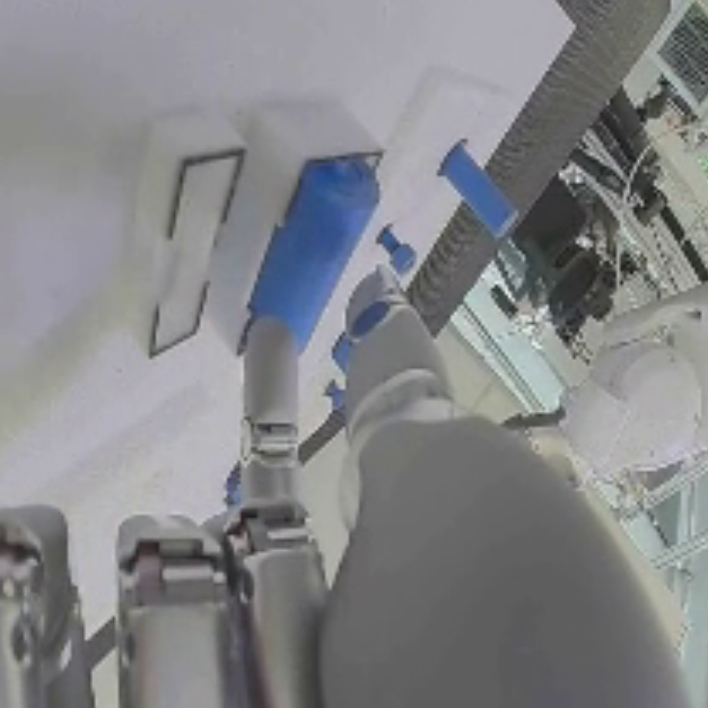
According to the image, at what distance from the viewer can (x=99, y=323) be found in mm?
120

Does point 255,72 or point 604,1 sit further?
point 604,1

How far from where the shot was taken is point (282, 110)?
12.6 cm

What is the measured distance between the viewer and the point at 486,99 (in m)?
0.228

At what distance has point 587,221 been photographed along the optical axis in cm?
151.3

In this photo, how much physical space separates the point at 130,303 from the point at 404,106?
0.383 feet

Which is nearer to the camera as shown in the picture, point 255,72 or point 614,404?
point 255,72

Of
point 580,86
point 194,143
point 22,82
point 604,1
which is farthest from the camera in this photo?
point 580,86

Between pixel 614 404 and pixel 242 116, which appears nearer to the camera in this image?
pixel 242 116

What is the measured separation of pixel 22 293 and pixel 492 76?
215 mm

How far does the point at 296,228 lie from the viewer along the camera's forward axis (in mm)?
133

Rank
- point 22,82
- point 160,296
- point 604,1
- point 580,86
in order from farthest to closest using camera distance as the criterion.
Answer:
point 580,86 > point 604,1 > point 160,296 > point 22,82

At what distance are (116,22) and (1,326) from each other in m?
0.060

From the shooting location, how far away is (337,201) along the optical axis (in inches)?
5.04

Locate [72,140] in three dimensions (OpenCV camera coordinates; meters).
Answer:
(-0.056, -0.037, 0.081)

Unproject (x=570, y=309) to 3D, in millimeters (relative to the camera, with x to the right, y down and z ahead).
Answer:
(826, -158, 1653)

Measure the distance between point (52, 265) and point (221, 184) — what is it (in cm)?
4.3

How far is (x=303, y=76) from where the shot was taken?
0.123 metres

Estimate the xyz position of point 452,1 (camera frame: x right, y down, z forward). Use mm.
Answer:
(34, -103, 149)

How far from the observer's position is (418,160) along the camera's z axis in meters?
0.216

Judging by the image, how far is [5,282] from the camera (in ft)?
0.279

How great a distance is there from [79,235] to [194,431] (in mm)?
138

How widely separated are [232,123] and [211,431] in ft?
0.515
